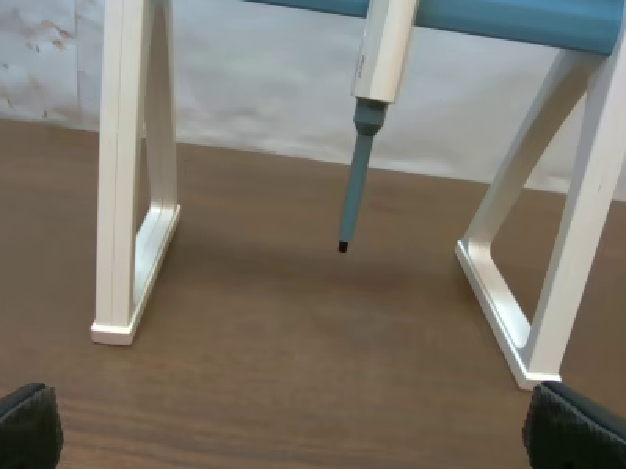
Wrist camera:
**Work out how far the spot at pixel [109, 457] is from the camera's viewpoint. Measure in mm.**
258 millimetres

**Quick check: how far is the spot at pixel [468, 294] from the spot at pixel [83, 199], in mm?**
351 millimetres

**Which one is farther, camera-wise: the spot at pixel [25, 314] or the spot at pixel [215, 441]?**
The spot at pixel [25, 314]

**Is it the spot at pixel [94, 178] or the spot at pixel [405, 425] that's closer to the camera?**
The spot at pixel [405, 425]

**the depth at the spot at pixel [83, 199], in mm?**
464 millimetres

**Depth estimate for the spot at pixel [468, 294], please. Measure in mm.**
435 millimetres

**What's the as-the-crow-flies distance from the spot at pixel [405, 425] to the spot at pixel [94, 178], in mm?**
374 millimetres

